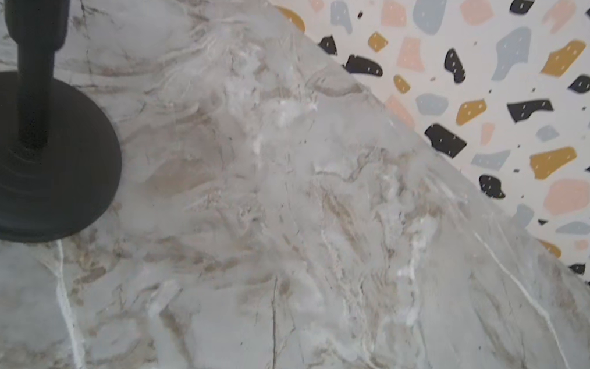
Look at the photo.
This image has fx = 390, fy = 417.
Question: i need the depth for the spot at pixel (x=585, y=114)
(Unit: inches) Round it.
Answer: From where the picture was taken, the spot at pixel (x=585, y=114) is about 20 inches away.

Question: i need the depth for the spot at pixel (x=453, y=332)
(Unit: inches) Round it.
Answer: From where the picture was taken, the spot at pixel (x=453, y=332) is about 16 inches away.

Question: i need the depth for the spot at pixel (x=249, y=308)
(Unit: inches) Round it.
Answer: From where the picture was taken, the spot at pixel (x=249, y=308) is about 12 inches away.

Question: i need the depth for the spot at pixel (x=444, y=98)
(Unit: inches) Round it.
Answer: From where the picture was taken, the spot at pixel (x=444, y=98) is about 21 inches away.

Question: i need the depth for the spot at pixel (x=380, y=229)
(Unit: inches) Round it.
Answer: From where the picture was taken, the spot at pixel (x=380, y=229) is about 17 inches away.

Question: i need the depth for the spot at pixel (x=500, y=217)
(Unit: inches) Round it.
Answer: From where the picture was taken, the spot at pixel (x=500, y=217) is about 22 inches away.

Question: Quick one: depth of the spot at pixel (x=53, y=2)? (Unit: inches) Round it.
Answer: In camera coordinates, the spot at pixel (x=53, y=2) has a depth of 6 inches.

